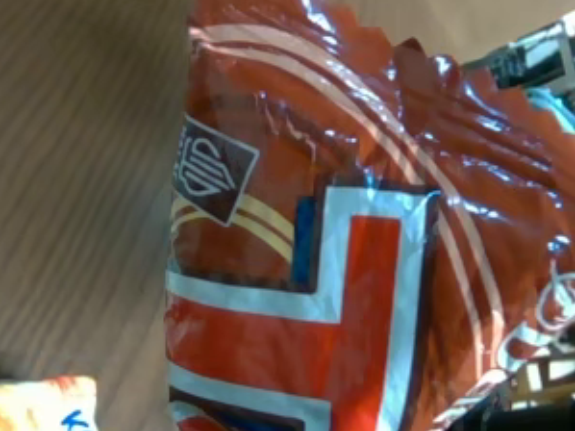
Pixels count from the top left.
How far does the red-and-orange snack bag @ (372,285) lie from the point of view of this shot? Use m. I'd say 0.067 meters.
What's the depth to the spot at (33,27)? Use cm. Looks like 23.6 centimeters.
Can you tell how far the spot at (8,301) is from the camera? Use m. Approximately 0.187 meters.
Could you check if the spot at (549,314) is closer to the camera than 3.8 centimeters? Nope.
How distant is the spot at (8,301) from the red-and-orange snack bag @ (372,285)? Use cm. The distance is about 15.4 centimeters.
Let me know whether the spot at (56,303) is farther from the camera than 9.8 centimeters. Yep.
